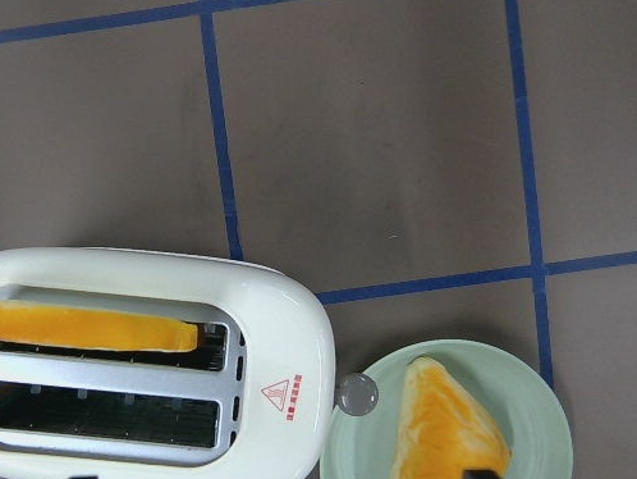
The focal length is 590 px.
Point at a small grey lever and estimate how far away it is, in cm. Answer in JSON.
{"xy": [354, 395], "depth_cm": 33.6}
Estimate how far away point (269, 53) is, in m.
0.465
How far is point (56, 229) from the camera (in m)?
0.478
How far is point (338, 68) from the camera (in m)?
0.465
